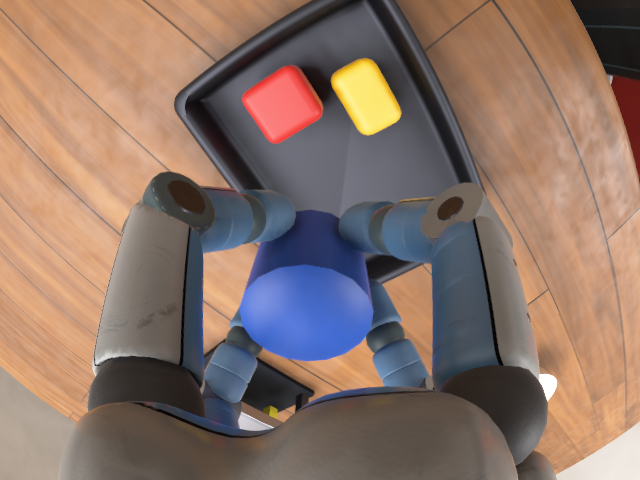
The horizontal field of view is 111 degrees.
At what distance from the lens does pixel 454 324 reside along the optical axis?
0.058m

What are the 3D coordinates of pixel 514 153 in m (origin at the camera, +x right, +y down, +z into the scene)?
(0.210, -0.093, 0.304)

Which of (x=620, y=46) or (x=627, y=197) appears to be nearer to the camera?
(x=627, y=197)

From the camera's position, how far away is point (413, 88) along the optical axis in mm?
266

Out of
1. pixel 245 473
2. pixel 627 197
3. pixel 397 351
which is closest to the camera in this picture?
pixel 245 473

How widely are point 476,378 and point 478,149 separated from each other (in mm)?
314

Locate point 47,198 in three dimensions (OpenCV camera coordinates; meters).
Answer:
(-0.366, -0.056, 0.334)

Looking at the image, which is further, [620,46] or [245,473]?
[620,46]

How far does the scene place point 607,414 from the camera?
690 millimetres

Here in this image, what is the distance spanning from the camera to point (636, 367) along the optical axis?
0.554 metres

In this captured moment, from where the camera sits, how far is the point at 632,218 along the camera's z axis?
0.336m

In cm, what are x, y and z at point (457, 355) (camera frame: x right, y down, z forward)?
(2.5, 2.1, 5.3)

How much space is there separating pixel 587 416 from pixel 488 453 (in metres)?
1.143

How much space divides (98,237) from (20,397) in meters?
3.351

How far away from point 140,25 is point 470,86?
1.079 ft

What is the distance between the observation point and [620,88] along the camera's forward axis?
81.6 centimetres

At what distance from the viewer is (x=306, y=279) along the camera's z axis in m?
0.115

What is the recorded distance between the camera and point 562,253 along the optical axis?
368 mm

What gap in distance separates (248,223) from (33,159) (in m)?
0.413

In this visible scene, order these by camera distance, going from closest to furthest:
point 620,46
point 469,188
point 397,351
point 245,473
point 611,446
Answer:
point 245,473
point 469,188
point 397,351
point 620,46
point 611,446

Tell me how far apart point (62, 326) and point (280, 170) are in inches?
20.17

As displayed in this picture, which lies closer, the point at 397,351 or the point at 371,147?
the point at 397,351

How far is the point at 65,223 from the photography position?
35.3 centimetres
